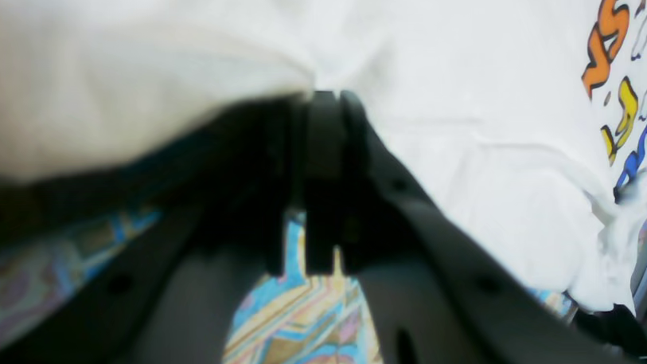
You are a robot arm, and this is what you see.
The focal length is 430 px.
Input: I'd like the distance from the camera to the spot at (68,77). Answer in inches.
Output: ~3.0 in
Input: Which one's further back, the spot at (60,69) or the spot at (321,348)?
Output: the spot at (321,348)
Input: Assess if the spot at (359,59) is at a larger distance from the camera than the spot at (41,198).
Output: yes
